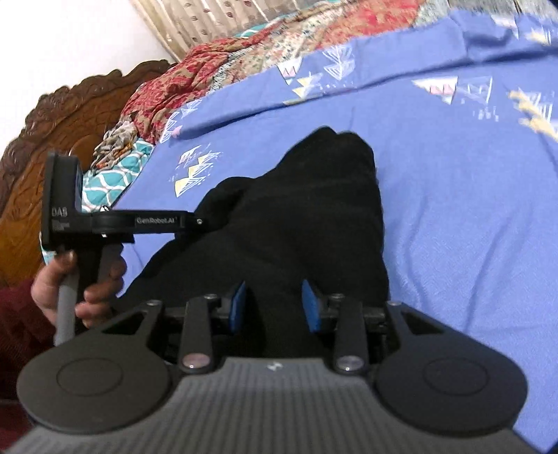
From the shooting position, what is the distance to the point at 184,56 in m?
1.372

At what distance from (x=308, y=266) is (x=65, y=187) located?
192 millimetres

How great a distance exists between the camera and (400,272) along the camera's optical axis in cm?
16.6

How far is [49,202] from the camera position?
0.147 meters

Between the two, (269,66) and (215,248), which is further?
(269,66)

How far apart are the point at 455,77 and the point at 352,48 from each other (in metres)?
0.237

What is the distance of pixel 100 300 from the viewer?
18.5 centimetres

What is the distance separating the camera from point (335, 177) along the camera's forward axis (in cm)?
18.9

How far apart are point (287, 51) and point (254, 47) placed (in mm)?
264

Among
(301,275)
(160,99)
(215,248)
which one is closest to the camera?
(301,275)

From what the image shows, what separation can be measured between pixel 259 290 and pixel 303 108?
435 mm

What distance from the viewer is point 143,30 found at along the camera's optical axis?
3.902 ft

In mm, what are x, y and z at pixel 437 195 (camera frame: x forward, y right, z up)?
(191, 141, 25)

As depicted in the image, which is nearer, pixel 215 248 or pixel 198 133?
pixel 215 248

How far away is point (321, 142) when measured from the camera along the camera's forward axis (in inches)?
8.63

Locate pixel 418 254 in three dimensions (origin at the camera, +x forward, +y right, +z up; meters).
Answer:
(0.168, 0.105, -0.021)

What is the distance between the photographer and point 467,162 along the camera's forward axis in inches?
7.56

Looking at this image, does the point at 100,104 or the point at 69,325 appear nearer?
the point at 69,325

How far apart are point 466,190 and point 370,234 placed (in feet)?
0.368

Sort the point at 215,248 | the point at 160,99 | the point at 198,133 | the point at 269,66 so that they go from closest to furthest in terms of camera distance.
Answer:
the point at 215,248 < the point at 269,66 < the point at 198,133 < the point at 160,99

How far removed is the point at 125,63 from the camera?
3.757 feet

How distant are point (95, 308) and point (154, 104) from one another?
1.002 meters

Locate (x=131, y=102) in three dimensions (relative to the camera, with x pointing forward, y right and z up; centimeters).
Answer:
(106.1, -70.5, 61.4)
